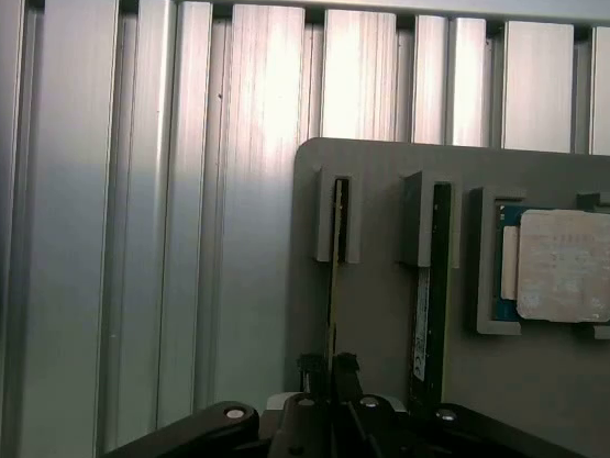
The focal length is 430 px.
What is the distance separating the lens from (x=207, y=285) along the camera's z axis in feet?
0.594

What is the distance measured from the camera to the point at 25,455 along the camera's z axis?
0.574ft

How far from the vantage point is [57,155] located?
17.7 centimetres

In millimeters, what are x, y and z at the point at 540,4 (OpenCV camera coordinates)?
(104, -100, 191)

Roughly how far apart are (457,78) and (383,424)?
0.499ft

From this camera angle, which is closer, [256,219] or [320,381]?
[320,381]

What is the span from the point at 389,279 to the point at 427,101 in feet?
0.259

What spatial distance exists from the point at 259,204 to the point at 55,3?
12.2 cm

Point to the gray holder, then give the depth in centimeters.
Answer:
(380, 172), 18.0 centimeters

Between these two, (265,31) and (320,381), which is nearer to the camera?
(320,381)

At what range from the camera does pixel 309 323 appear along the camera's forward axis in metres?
0.178

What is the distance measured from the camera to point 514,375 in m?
0.181

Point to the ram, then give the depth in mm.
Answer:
(333, 271), 157 mm

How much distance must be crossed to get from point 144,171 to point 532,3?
0.185 metres

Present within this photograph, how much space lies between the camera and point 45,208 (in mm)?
176

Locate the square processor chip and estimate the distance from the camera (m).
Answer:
(565,267), 0.169 m

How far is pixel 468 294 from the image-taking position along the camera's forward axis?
0.178m

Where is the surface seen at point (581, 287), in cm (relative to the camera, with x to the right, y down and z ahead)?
(10.7, 2.3, 17.0)

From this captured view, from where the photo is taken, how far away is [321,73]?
187 millimetres
